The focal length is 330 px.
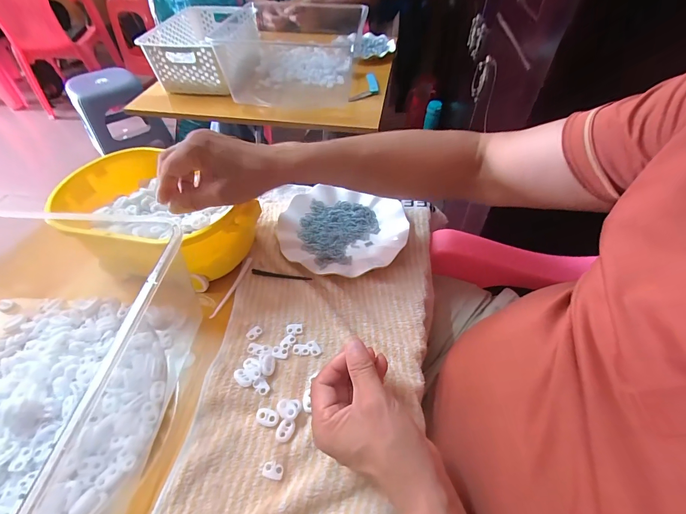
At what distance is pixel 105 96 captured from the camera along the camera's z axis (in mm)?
1347

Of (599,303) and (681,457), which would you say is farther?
(599,303)

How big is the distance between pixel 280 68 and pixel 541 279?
2.571 ft

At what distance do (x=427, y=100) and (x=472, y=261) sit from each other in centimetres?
115.3

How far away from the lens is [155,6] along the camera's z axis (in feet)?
3.79

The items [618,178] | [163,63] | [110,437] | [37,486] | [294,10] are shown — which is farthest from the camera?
[294,10]

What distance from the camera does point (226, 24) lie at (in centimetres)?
92.5

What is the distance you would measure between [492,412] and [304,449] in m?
0.17

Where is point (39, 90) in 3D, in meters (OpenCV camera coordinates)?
(-1.575, -0.864, 1.696)

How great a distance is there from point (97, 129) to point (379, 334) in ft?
5.29

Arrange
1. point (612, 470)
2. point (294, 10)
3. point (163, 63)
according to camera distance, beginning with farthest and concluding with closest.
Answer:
point (294, 10), point (163, 63), point (612, 470)

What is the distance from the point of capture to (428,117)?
1.39m

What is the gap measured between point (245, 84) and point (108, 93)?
958 millimetres

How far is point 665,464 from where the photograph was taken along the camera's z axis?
18.1 centimetres

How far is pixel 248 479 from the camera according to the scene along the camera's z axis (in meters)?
0.29

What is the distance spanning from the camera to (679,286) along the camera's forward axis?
0.672 ft

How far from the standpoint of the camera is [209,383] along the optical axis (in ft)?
1.11

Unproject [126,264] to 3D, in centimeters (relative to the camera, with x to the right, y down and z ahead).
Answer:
(-28.0, 1.0, 42.2)

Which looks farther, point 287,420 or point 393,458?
point 287,420

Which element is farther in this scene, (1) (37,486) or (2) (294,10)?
(2) (294,10)

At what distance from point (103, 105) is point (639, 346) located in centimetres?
180.7

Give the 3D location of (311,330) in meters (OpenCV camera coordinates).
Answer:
(-0.038, 0.088, 0.388)

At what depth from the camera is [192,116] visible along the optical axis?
0.76 meters
